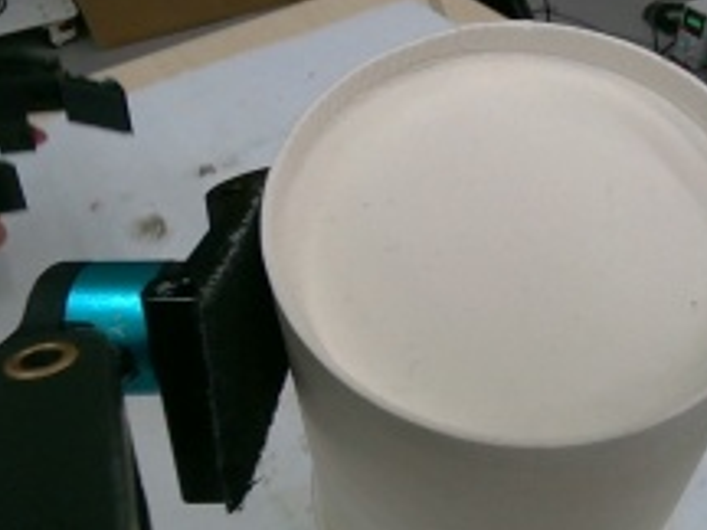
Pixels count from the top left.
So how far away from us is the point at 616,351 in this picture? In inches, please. 2.9 in
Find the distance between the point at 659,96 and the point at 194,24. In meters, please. 2.125 m
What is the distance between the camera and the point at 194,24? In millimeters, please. 2058 mm
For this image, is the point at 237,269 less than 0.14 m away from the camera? Yes
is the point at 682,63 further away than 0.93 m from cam Yes
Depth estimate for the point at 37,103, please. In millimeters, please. 392 mm
